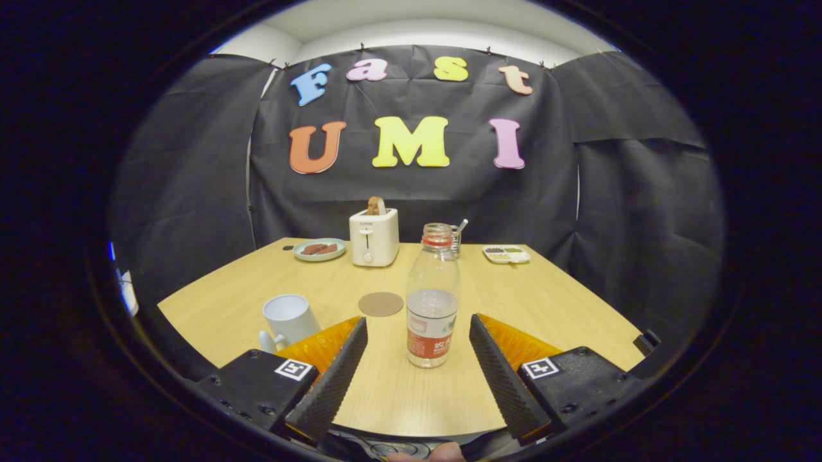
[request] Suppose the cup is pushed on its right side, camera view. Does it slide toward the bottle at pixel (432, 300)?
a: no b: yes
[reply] a
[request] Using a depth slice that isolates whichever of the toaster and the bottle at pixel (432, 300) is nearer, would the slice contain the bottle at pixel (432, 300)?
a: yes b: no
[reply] a
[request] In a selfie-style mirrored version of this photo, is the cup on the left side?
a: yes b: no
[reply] b
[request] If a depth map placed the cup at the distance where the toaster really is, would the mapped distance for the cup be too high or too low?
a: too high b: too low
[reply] a
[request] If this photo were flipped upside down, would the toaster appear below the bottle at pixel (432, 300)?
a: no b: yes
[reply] b
